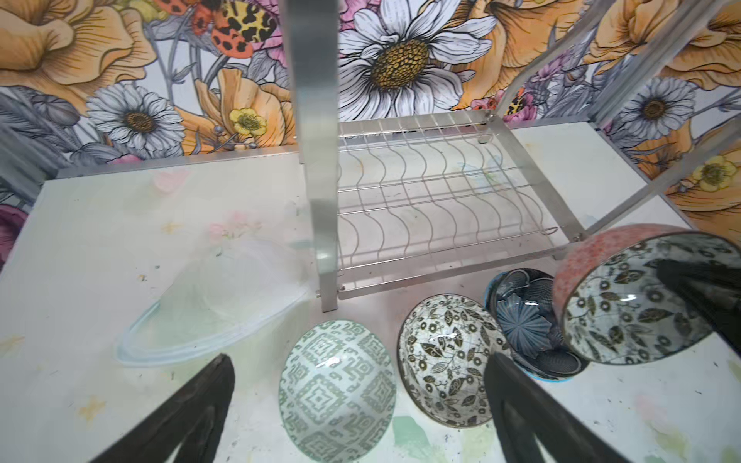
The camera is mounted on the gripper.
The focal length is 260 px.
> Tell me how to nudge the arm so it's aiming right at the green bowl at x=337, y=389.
left 26 mm, then down 211 mm
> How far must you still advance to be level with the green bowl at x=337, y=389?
130 mm
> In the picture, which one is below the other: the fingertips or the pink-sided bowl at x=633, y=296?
the fingertips
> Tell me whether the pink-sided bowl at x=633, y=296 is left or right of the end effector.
right
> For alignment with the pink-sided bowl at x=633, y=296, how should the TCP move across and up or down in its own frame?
right 236 mm, then down 65 mm
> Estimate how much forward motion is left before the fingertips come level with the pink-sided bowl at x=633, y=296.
109 mm
